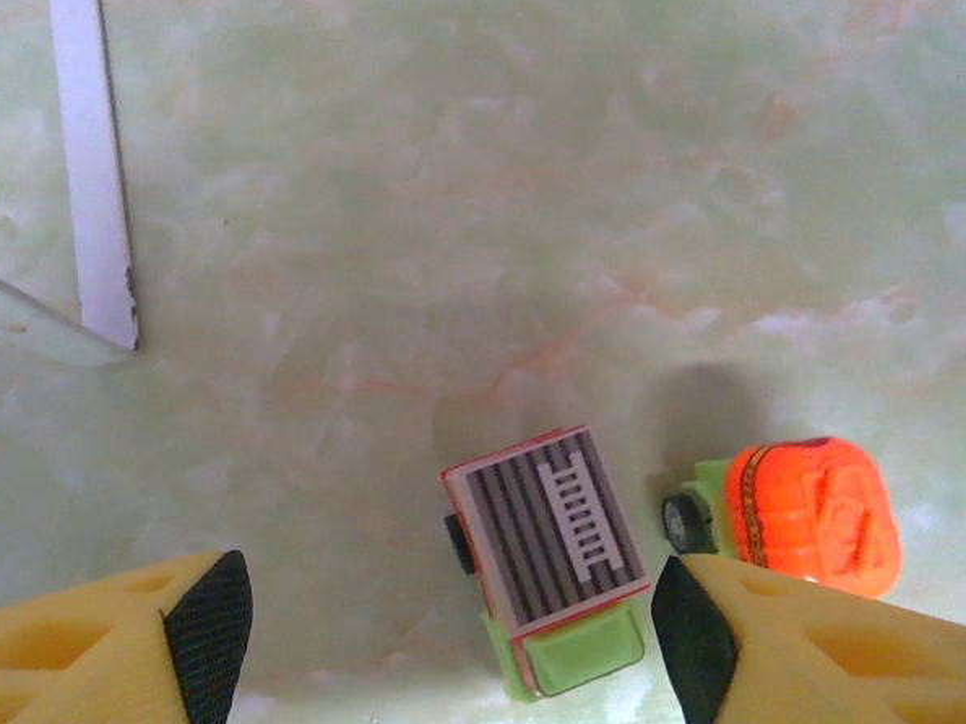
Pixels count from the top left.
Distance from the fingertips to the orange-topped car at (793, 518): 6.1 centimetres.
